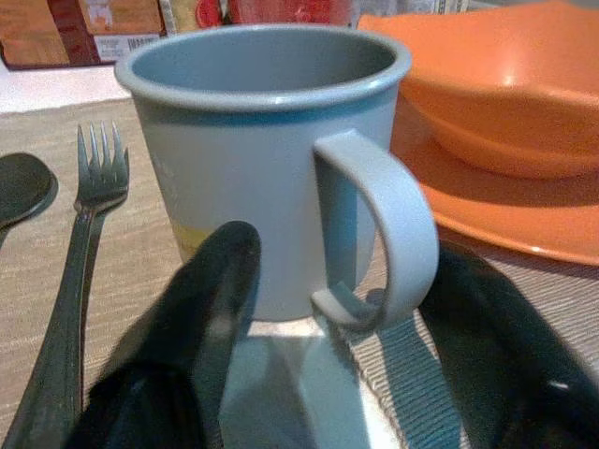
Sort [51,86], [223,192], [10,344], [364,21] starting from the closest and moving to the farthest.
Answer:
[223,192], [10,344], [364,21], [51,86]

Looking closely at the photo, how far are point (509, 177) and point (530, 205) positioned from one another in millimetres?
27

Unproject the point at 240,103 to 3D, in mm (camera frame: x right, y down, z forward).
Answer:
(-15, -27, 86)

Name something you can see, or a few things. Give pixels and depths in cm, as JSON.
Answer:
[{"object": "fork", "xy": [80, 263], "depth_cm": 15.7}, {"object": "spoon", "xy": [20, 185], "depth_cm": 19.8}]

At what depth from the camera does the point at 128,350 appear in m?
0.062

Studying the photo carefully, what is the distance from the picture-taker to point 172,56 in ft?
0.443

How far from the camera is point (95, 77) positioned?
36.5 cm

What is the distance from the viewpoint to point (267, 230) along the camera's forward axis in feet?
0.359

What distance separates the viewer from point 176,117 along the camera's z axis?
0.093 meters

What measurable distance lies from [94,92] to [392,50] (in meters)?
0.307

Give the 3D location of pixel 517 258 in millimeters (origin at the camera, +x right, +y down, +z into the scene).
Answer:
(86, 15, 154)

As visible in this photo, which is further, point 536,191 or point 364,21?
point 364,21

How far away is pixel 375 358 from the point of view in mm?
122

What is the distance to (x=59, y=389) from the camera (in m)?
0.115

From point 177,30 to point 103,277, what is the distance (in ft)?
0.959

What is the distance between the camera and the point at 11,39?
0.367m

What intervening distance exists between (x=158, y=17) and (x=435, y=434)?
0.422 meters

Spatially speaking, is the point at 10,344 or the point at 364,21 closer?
the point at 10,344
